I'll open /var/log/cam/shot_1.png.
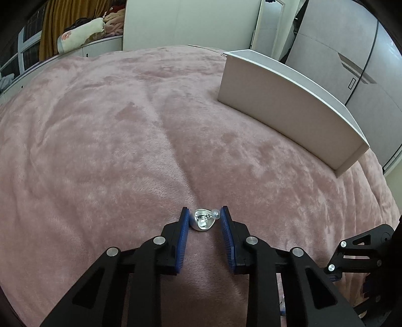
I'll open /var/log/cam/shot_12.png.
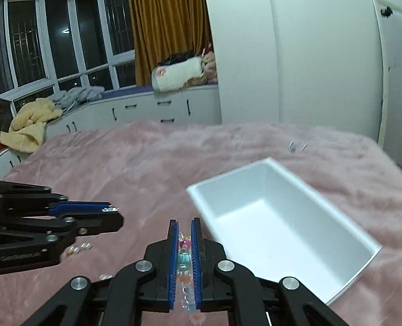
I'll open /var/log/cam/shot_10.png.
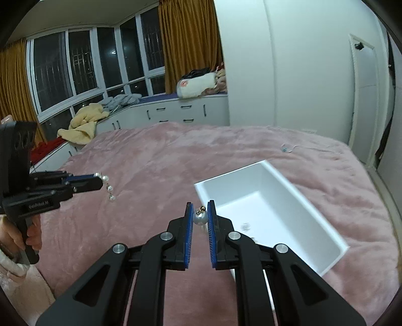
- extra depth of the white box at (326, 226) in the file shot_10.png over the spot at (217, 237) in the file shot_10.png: 11 centimeters
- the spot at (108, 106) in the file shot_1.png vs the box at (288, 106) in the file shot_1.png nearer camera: the spot at (108, 106) in the file shot_1.png
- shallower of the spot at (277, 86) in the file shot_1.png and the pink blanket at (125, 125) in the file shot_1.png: the pink blanket at (125, 125) in the file shot_1.png
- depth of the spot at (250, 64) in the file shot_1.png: 18 centimeters
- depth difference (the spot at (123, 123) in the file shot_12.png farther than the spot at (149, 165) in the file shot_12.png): 135 centimeters
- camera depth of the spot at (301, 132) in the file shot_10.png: 64 centimeters
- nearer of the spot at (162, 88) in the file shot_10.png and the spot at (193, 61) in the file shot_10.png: the spot at (193, 61) in the file shot_10.png
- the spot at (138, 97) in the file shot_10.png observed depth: 200 centimeters
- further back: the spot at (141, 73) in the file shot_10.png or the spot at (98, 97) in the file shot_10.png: the spot at (141, 73) in the file shot_10.png
